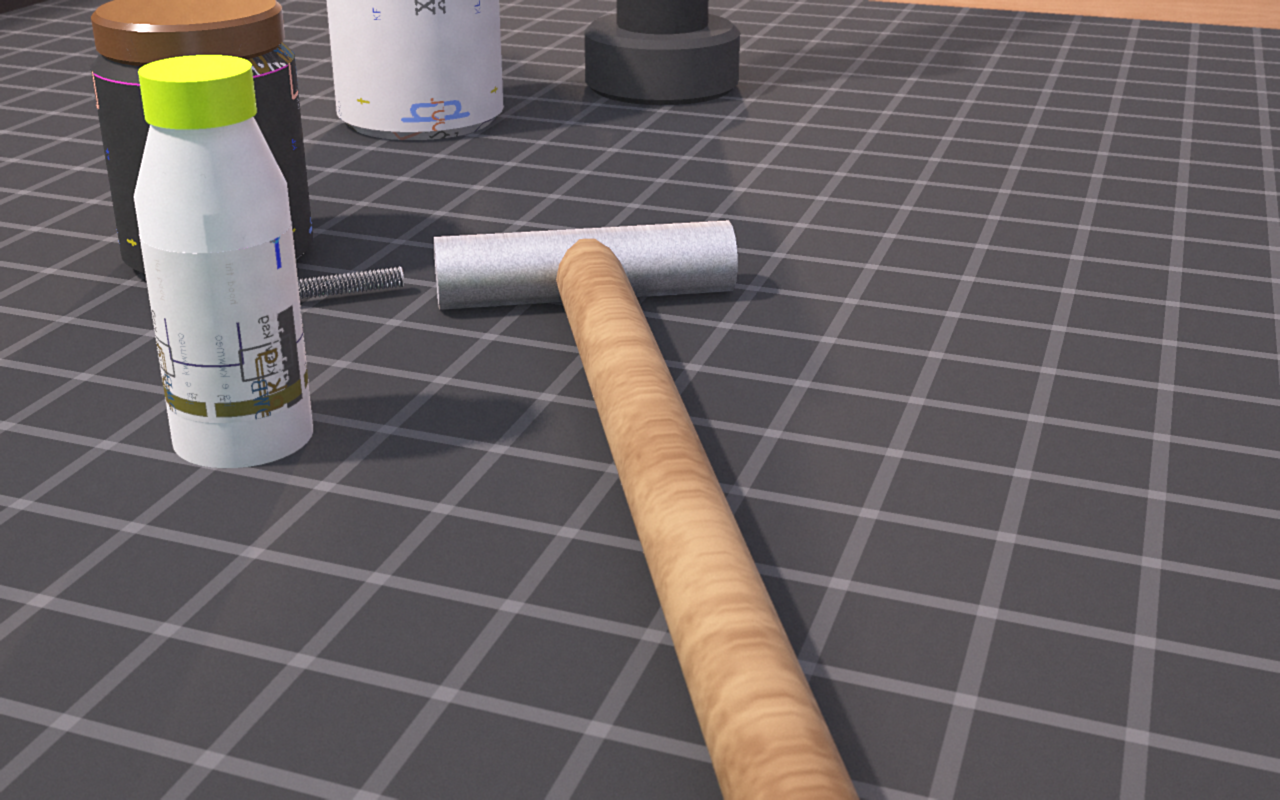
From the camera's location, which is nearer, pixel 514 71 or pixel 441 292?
pixel 441 292

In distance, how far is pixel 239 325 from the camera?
42.1cm

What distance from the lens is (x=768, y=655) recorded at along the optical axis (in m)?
0.314

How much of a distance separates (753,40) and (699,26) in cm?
14.2

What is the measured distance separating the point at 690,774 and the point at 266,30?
1.126 ft

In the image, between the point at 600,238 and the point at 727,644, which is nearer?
the point at 727,644

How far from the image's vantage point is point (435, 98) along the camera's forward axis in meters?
0.730

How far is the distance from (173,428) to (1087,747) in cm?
27.3

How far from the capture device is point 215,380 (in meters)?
0.426

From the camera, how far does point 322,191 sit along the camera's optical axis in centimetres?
67.1

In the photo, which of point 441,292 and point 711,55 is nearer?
point 441,292

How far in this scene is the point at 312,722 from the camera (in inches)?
13.13

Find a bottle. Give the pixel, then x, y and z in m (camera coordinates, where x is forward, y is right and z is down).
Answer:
[220,267], at (0.412, -0.116, -0.037)

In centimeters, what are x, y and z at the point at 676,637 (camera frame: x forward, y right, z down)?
(33.7, 0.8, 5.4)

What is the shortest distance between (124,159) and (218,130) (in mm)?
160

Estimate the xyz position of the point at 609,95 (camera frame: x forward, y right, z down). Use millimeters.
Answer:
(809, -17, -166)

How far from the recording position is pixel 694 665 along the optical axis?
1.056 feet

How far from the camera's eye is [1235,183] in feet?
2.242
